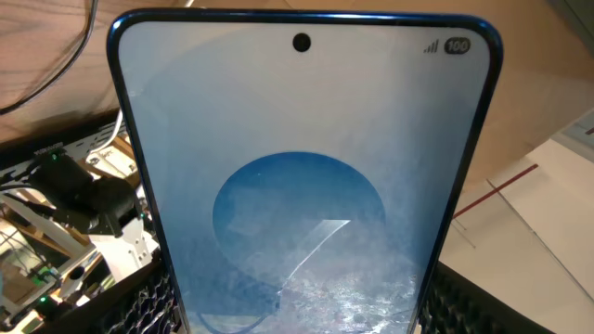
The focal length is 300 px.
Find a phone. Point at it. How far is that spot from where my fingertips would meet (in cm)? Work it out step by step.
Where the fingertips would meet: pixel (296, 274), depth: about 9.5 cm
Phone: pixel (303, 112), depth: about 6.4 cm
Forward = object depth - fingertip depth = 6.4 - 9.5 = -3.1 cm
Right of the fingertips: about 0.2 cm
Down from the fingertips: about -4.5 cm
Distance = sqrt(forward^2 + right^2 + down^2) = sqrt((-3.1)^2 + 0.2^2 + (-4.5)^2) = 5.5 cm
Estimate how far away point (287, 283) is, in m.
0.09
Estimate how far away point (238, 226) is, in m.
0.08
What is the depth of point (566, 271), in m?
2.11
